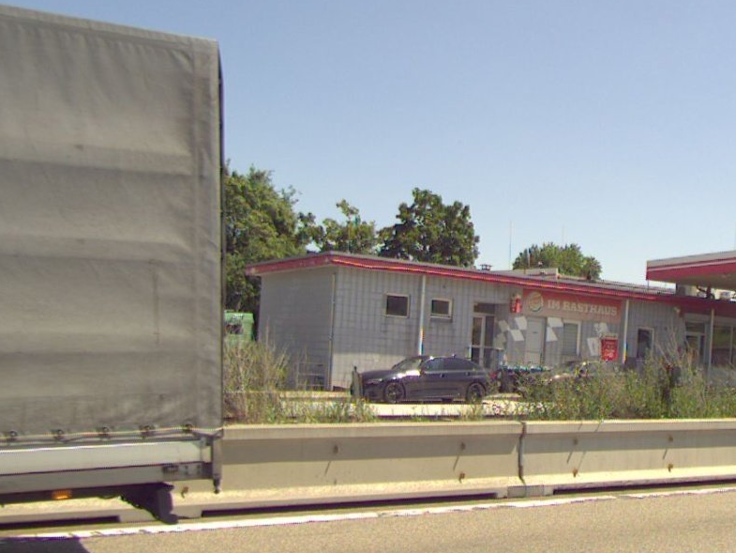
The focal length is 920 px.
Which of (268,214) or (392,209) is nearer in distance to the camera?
(268,214)

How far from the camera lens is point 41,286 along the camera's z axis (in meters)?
5.21

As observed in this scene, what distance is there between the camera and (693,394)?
469 inches

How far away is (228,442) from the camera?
5.60 meters

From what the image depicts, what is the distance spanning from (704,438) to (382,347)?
70.4 feet

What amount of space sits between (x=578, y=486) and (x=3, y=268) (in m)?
7.22

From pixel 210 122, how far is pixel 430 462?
517 centimetres

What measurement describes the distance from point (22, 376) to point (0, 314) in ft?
1.11

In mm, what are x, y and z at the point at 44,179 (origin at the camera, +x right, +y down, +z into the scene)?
(-1751, -495, 5259)

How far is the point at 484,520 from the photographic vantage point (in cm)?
811

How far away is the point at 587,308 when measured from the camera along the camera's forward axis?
3681 centimetres

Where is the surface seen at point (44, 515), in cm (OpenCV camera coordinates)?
(-205, 147, 593)

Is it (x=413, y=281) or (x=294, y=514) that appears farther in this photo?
(x=413, y=281)

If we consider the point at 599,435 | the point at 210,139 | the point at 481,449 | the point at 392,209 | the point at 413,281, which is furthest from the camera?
the point at 392,209

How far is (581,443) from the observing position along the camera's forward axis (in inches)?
416

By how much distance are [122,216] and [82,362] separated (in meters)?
0.82

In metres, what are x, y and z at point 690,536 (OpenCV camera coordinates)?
(2.72, 2.10, 7.47)

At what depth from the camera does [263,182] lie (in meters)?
5.79

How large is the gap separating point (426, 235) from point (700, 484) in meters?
50.5

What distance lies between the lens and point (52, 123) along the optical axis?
5284mm

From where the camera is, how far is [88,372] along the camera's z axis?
528cm

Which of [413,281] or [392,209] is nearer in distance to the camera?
[413,281]

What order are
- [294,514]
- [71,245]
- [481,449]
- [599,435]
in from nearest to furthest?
[71,245], [294,514], [481,449], [599,435]
